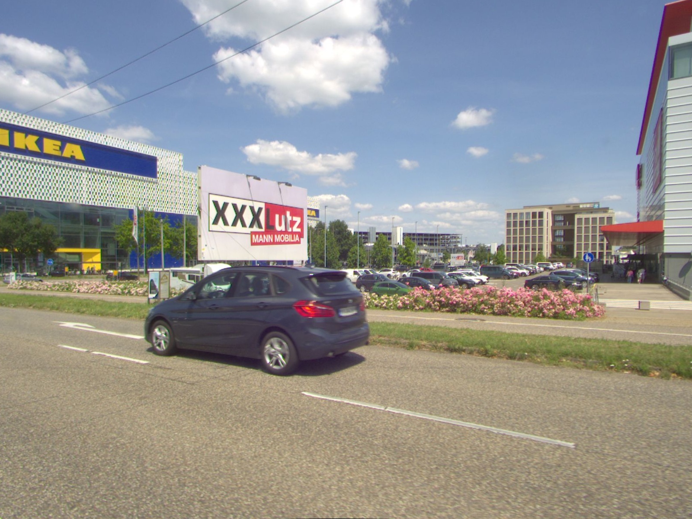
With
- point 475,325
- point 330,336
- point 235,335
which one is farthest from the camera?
point 475,325

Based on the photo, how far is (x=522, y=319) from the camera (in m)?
11.5

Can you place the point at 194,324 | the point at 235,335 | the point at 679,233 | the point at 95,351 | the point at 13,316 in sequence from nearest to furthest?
the point at 235,335
the point at 194,324
the point at 95,351
the point at 13,316
the point at 679,233

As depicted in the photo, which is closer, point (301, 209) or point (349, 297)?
point (349, 297)

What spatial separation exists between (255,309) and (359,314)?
1.58 meters

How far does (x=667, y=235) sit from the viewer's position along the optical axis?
147 ft

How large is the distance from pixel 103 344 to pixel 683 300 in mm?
36515

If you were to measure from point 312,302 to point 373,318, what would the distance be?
1038 mm

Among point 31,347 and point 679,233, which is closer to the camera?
point 31,347

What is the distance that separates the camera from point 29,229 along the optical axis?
244 ft

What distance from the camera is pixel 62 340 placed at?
897 centimetres

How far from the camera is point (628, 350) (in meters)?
6.97

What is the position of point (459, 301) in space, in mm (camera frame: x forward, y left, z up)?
(12806, -3407, -1219)

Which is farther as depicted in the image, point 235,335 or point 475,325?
point 475,325

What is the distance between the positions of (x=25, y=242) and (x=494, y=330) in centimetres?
8476

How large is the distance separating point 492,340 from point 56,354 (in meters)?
8.01

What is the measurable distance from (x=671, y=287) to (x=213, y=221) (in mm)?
44304

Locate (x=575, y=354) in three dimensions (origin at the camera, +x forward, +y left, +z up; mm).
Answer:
(6941, -3715, -1481)

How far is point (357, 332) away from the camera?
5.95 m

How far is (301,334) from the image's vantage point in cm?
594

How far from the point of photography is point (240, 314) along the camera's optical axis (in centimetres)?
652

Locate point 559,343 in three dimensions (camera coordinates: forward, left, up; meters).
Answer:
(7.70, -3.83, -1.45)

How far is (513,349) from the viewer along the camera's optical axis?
24.3 ft
